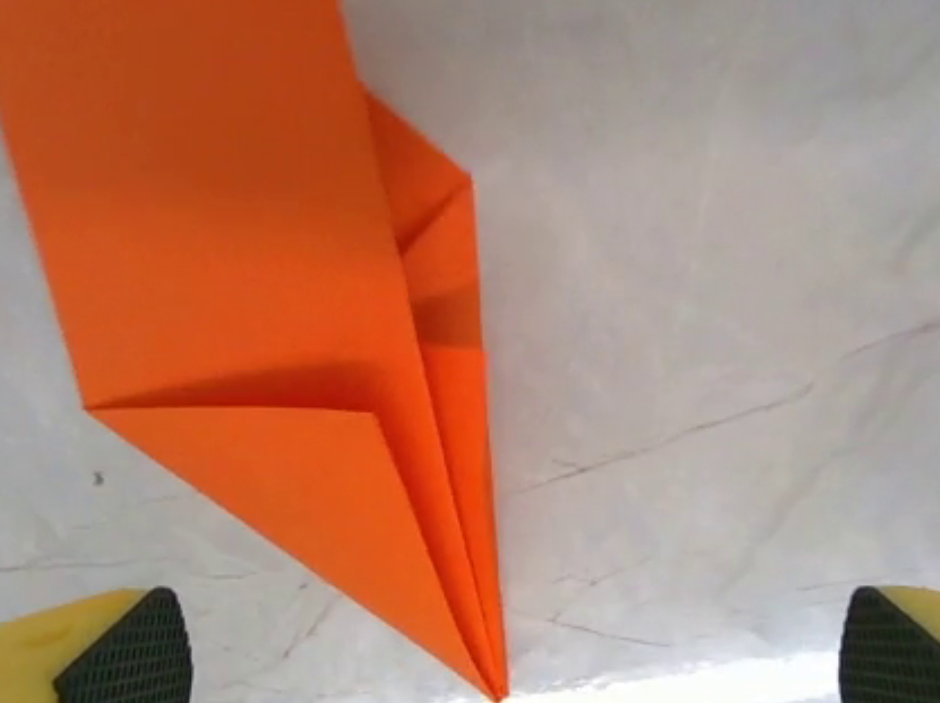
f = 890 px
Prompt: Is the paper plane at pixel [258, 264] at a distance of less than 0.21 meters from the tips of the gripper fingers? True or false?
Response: True.

